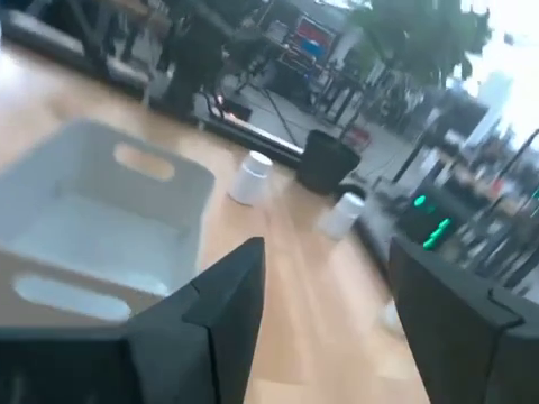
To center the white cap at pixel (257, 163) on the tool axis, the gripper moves 0.057 meters to the left and 0.075 meters down.
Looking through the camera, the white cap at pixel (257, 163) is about 0.519 meters away.
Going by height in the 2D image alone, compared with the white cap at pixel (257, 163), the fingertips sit lower.
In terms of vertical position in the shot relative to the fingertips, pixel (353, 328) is further down.
